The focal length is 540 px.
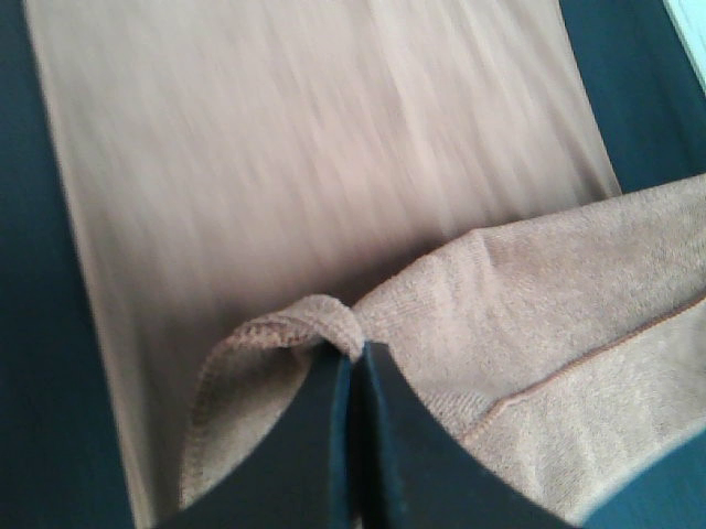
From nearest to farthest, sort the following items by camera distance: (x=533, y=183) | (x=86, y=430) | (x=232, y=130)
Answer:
(x=86, y=430), (x=232, y=130), (x=533, y=183)

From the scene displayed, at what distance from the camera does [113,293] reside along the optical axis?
0.644 ft

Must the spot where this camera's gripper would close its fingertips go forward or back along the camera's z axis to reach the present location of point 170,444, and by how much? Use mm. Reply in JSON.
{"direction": "forward", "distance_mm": 72}

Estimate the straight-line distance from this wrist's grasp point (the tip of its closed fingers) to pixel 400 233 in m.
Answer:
0.15

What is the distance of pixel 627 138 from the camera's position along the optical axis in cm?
39.1

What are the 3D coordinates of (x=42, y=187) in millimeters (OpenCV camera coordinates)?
(-108, -18, 193)

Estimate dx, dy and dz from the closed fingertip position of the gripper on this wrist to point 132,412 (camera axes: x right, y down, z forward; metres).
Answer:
(-0.075, 0.028, 0.069)

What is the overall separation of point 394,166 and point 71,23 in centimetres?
15.2

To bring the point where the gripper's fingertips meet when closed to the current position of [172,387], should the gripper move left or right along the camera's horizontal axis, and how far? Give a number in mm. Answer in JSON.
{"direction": "left", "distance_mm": 64}

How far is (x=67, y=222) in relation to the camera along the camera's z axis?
19.5cm

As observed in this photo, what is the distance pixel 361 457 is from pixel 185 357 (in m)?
0.12

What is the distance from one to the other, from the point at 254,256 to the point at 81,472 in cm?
9.6

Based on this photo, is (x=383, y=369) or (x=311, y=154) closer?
(x=383, y=369)

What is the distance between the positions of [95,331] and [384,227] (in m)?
0.13

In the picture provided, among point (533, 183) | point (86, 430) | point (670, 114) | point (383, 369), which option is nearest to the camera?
point (383, 369)

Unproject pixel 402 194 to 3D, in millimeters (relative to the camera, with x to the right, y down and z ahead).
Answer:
(26, -23, 274)

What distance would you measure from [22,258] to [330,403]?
14.5 centimetres

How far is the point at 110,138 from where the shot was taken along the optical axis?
0.21 m

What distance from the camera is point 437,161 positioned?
11.50 inches

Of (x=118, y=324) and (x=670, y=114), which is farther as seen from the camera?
(x=670, y=114)

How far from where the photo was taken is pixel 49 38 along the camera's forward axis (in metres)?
0.21

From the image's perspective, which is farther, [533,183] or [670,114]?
[670,114]

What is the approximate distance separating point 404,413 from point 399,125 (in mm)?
217

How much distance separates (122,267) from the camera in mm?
200

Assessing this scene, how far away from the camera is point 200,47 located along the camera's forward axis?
238 millimetres

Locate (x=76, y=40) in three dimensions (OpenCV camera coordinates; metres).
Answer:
(-0.106, -0.077, 0.212)

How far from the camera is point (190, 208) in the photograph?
218mm
